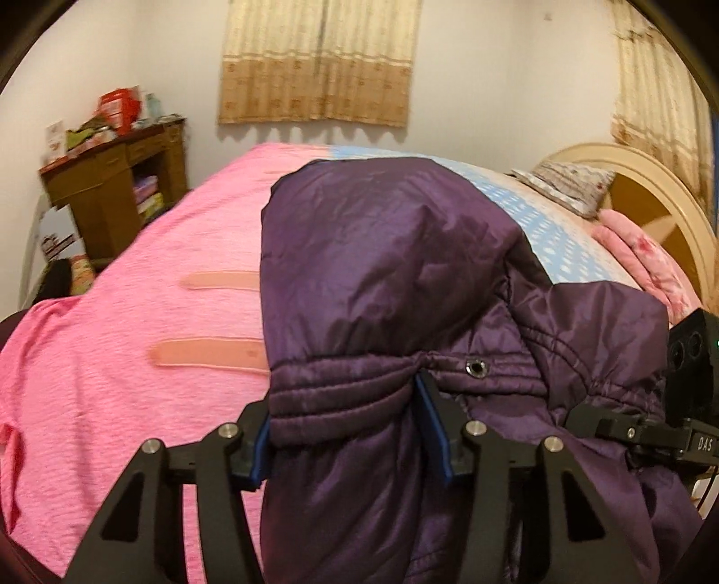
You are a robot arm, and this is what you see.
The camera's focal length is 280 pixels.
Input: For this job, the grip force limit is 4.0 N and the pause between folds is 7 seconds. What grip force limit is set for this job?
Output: The grip force limit is 4.0 N.
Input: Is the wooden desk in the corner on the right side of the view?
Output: No, the wooden desk is on the left side of the view.
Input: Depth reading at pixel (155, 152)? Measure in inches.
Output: Approx. 46.9 inches
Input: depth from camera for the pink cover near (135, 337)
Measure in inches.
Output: Approx. 7.7 inches
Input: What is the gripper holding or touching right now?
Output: The gripper's jaws are on a dark purple padded garment.
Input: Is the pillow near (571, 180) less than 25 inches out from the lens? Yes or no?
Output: No
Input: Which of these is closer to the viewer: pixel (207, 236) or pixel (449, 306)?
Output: Pixel (449, 306)
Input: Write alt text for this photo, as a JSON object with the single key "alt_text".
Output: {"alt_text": "A black two-jawed gripper at a dark purple padded garment above a bed in a room with patterned curtains."}
